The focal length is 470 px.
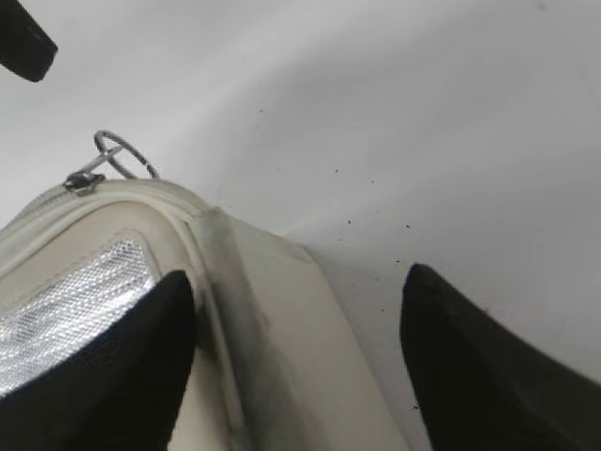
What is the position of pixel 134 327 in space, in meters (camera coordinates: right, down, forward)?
(-0.031, 0.019, 0.090)

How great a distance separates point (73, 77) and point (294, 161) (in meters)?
0.168

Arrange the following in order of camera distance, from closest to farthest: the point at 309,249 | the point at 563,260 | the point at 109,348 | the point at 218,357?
the point at 109,348, the point at 218,357, the point at 563,260, the point at 309,249

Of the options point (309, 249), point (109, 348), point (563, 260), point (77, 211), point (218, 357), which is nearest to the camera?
point (109, 348)

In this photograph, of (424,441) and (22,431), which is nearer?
(22,431)

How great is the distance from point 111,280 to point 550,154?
18.6cm

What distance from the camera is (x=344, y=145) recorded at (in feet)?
0.786

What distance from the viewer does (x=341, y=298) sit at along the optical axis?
0.227 m

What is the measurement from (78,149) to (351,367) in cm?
21.4

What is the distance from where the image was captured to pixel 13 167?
309mm

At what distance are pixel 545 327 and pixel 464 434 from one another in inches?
5.39

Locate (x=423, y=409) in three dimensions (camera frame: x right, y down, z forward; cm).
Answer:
(2.8, 4.1, 10.7)

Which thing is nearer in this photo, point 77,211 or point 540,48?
point 77,211

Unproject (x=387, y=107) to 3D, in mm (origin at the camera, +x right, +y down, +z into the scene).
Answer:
(44, -59, 236)

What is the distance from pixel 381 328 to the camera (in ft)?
0.717

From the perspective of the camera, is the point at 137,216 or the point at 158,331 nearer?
the point at 158,331

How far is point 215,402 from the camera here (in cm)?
11.5

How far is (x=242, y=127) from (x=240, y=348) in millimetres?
168

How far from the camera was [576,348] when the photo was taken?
0.641 feet

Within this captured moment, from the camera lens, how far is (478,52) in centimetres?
22.6

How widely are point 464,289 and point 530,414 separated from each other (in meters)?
0.154

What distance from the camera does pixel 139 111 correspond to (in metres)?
0.285

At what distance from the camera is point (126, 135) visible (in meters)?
0.285
